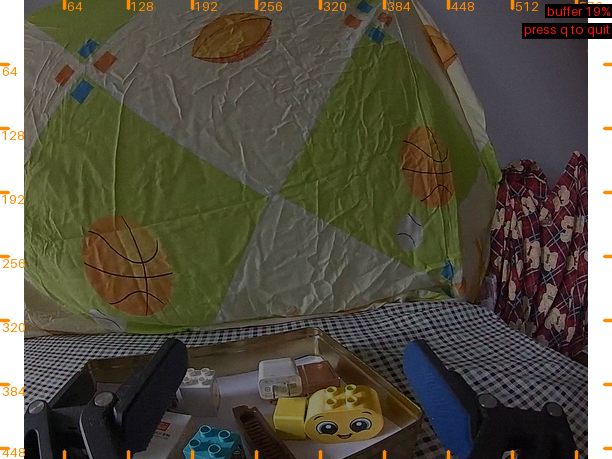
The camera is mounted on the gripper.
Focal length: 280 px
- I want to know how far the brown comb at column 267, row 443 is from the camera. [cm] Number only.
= 16.3
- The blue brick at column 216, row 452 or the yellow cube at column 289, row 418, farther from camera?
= yellow cube
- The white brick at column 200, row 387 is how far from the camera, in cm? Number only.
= 20.4
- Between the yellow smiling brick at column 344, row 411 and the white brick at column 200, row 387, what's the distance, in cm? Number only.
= 13.0
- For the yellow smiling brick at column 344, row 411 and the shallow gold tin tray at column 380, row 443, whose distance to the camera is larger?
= yellow smiling brick
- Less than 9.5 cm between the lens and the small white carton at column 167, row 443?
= No
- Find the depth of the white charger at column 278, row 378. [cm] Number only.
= 21.0
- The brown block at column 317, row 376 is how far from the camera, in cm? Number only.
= 25.2
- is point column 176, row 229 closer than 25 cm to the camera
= No
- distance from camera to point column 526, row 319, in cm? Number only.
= 47.4
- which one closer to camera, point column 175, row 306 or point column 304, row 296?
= point column 175, row 306
